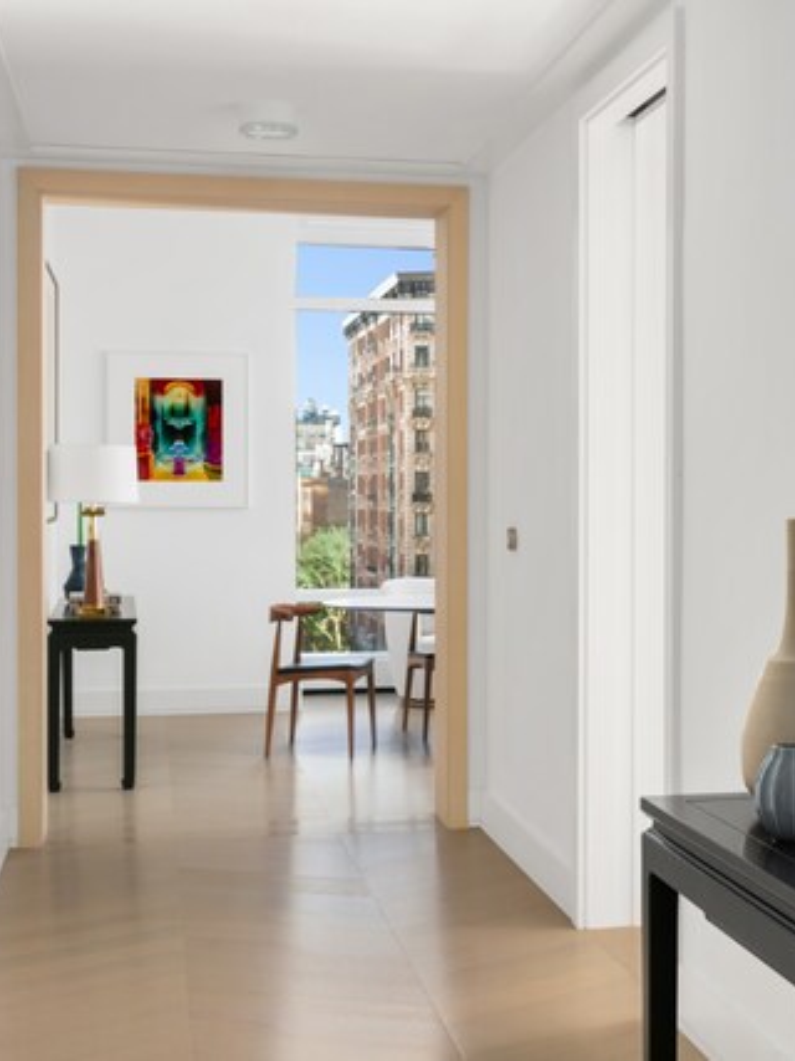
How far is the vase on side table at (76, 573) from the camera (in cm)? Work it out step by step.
Endpoints: (76, 543), (72, 596)
Actual size: about 24.7 cm
Apparent size = sqrt((76 - 72)^2 + (596 - 543)^2) = 53 px
Focal length: about 1650 px
Distance from the camera = focal length * actual size / apparent size = 1650 * 24.7 / 53 = 769.0 cm
